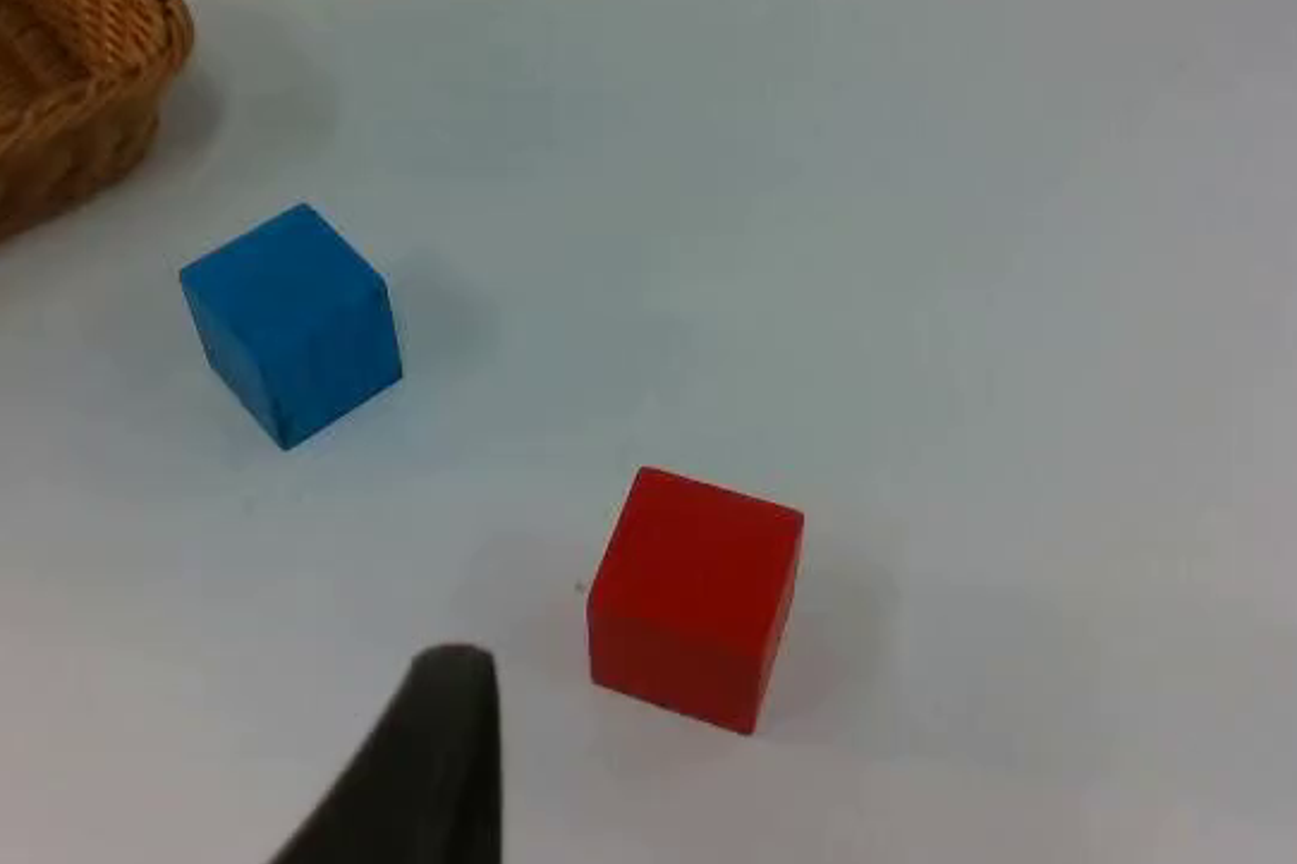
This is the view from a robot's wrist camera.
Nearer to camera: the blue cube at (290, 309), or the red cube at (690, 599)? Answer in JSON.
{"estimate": "red cube"}
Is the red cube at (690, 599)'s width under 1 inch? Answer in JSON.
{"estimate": false}
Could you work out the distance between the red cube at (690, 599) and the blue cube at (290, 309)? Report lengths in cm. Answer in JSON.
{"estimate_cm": 16.1}
